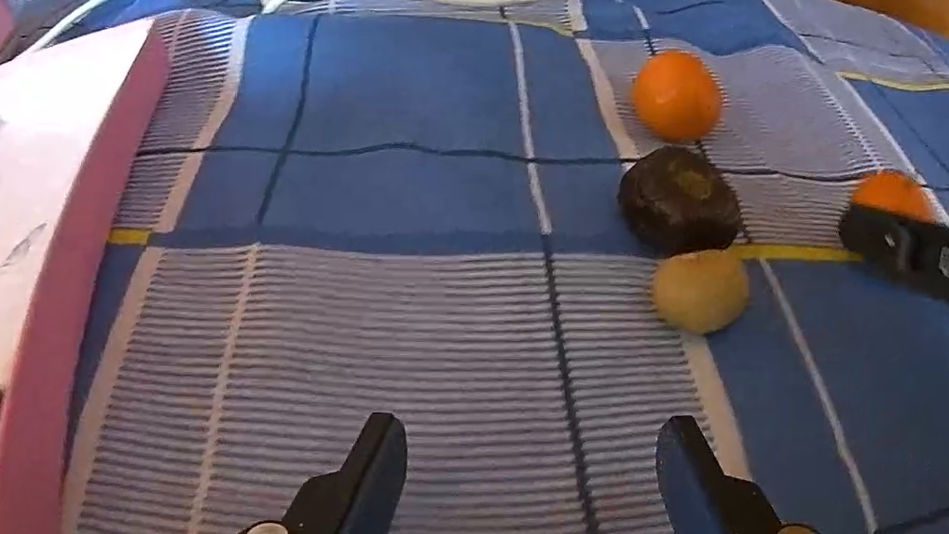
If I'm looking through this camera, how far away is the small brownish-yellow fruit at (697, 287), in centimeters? Looks like 15.5 centimeters.
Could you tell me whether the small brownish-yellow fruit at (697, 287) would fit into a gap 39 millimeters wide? Yes.
